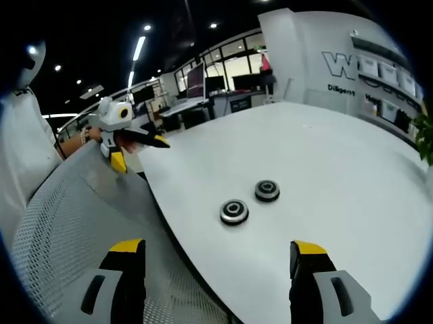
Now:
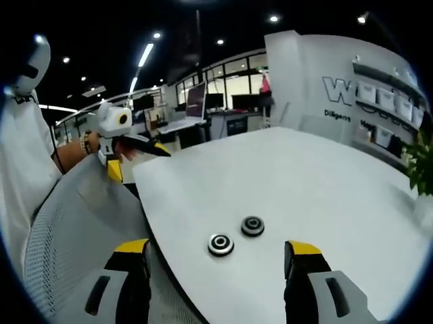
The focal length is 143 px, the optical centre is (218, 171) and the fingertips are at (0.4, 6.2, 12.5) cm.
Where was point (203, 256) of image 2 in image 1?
[215, 226]
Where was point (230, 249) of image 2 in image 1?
[244, 216]
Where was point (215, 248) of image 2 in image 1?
[228, 215]
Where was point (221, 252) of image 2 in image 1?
[235, 220]
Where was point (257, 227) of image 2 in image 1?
[272, 191]
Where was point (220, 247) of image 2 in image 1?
[233, 214]
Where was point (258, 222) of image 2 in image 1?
[272, 186]
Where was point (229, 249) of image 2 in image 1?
[243, 216]
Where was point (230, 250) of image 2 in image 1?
[244, 217]
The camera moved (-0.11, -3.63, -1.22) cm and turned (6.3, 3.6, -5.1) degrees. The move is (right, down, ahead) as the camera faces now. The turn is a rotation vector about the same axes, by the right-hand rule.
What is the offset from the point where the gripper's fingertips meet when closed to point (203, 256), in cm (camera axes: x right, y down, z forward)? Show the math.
In image 1: (215, 226)
Lens distortion: too large to triangulate
Depth: about 21.1 cm
Right of the camera: about -2.5 cm
Down from the camera: about 14.4 cm
From the fingertips = (right, down, depth) - fingertips = (-2.5, 14.4, 21.1) - (0.4, 6.2, 12.5) = (-2.9, 8.2, 8.6) cm
Is that point where the fingertips would close? no
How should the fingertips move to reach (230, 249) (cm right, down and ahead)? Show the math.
In image 1: (244, 216)
Lens distortion: too large to triangulate
Depth: about 20.6 cm
Right of the camera: about 2.0 cm
Down from the camera: about 12.5 cm
From the fingertips = (right, down, depth) - fingertips = (2.0, 12.5, 20.6) - (0.4, 6.2, 12.5) = (1.6, 6.3, 8.1) cm
Is that point where the fingertips would close? no
